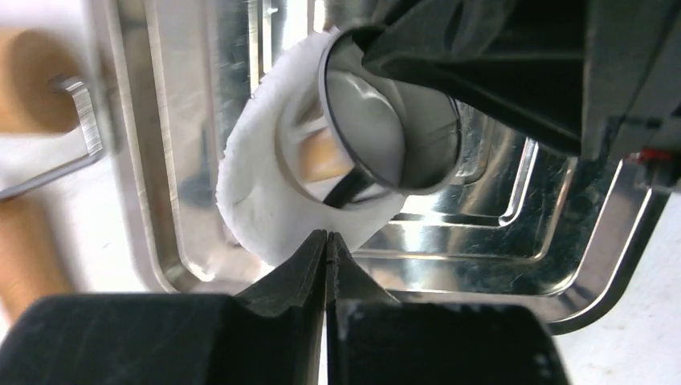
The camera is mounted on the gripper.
A string stretched from the wrapper @ [256, 192] to pixel [540, 327] would measure 15.5 centimetres.
Measured from the camera, the farther of pixel [153, 32] and pixel [383, 269] is pixel [383, 269].
Going straight from pixel [153, 32] to pixel [383, 269] covers 15.8 centimetres.
Pixel [351, 330] and the wrapper @ [256, 192] differ in depth, and the closer of them is pixel [351, 330].
Pixel [495, 289] sits 19.8 centimetres from the camera.
Along the camera's viewing axis, pixel [414, 234] is 18.4 centimetres out.
